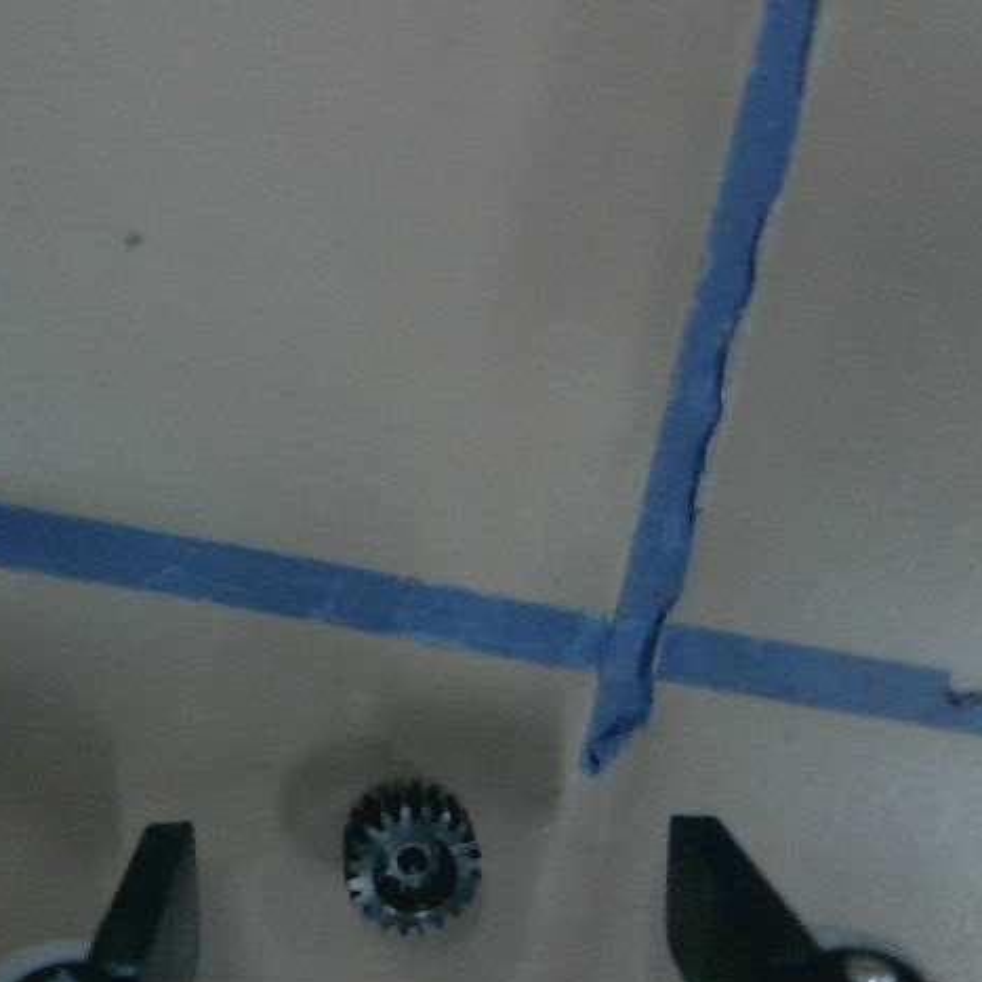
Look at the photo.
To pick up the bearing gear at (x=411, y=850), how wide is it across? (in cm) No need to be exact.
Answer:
2 cm
